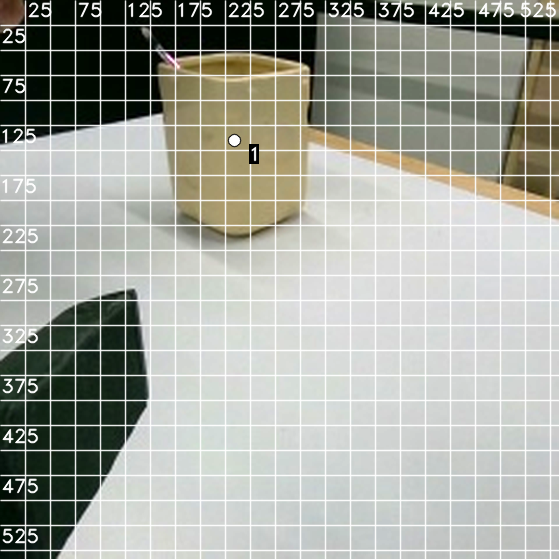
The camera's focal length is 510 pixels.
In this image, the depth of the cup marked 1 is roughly 319 mm.
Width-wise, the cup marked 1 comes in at 95 mm.
